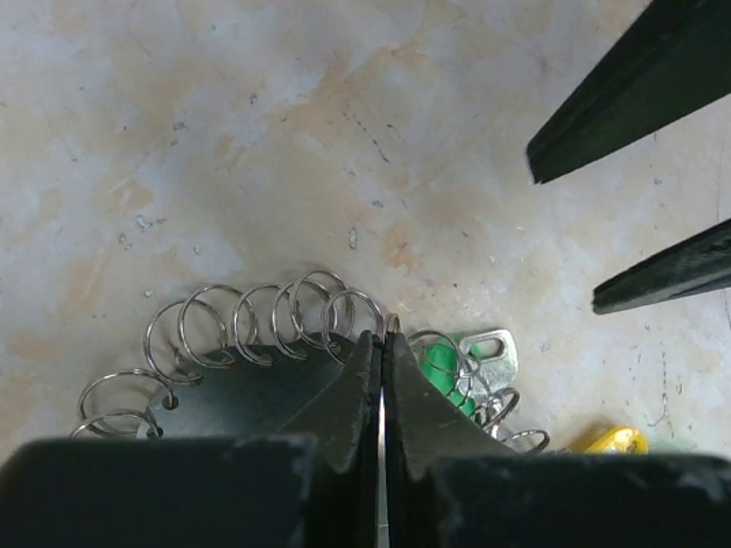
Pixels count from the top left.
Operator: Next, the distance between point (x=70, y=428) and point (x=89, y=233). (Unit: cm) Format: JSON
Robot: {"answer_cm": 5.2}
Operator: Which is at a greater distance from the camera, point (x=177, y=60) or point (x=634, y=255)? Format: JSON
Robot: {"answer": "point (x=634, y=255)"}
Operator: How far off is point (x=643, y=248) from whoever took this picture? (Unit: cm) Format: JSON
Robot: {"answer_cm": 19.2}
Operator: Using depth, how far is point (x=643, y=248) from point (x=518, y=191)? (Unit: cm) Format: JSON
Robot: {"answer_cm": 5.5}
Operator: depth from camera for point (x=70, y=428)
(Unit: cm) Format: JSON
Robot: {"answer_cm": 14.2}
Operator: What's the distance to point (x=536, y=17) from the camera position? (Unit: cm) Format: JSON
Robot: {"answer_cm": 18.0}
Operator: Could you tell me how far apart point (x=634, y=255) and point (x=177, y=60) really are? (Unit: cm) Format: JSON
Robot: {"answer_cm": 16.4}
